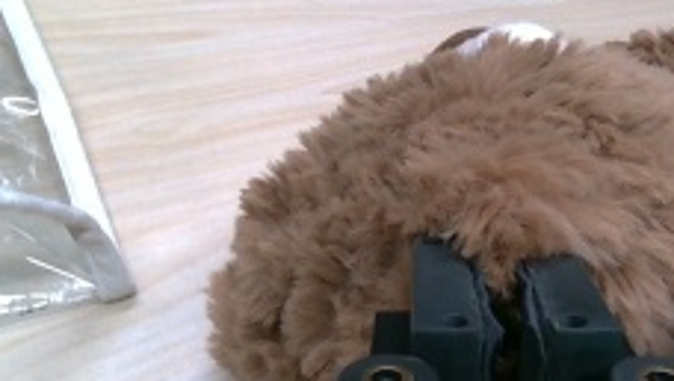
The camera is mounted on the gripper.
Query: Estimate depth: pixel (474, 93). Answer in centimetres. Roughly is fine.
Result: 13 centimetres
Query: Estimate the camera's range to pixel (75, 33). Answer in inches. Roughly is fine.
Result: 12 inches
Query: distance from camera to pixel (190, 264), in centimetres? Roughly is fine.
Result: 23 centimetres
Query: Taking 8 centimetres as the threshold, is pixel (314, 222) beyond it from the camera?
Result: yes
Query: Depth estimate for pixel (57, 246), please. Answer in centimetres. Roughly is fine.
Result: 23 centimetres
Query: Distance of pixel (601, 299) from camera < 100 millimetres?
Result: yes
